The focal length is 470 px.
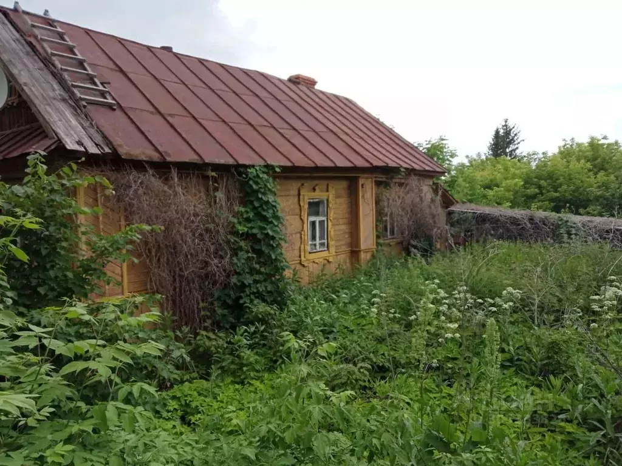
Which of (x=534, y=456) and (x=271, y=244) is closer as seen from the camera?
(x=534, y=456)

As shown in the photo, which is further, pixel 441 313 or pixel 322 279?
pixel 322 279

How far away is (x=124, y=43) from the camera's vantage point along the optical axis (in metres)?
9.28

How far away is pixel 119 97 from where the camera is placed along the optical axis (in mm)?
7422

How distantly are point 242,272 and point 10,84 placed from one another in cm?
418

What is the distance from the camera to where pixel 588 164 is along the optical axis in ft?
75.8

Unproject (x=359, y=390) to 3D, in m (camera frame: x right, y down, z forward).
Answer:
(0.52, 1.69, 5.06)

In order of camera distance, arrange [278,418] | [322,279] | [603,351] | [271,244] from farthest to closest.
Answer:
1. [322,279]
2. [271,244]
3. [603,351]
4. [278,418]

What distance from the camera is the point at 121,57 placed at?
8648 millimetres

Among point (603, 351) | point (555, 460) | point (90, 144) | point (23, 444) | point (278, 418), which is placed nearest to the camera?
point (23, 444)

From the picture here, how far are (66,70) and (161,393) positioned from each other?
5014 mm

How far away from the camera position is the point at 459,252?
874 centimetres

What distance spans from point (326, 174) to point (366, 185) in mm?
1753

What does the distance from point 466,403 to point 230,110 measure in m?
7.53

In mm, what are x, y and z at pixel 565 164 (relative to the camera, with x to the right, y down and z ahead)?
(12407, -3357, 23047)

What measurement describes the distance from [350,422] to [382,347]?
2690 millimetres

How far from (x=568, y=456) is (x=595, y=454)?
335 mm

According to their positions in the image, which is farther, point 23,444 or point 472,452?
point 472,452

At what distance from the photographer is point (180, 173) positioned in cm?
714

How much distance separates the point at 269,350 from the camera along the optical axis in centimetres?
634

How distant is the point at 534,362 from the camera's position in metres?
5.39

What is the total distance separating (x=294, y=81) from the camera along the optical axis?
13828 millimetres

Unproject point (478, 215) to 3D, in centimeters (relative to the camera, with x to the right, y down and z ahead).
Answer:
(540, -58, 1528)
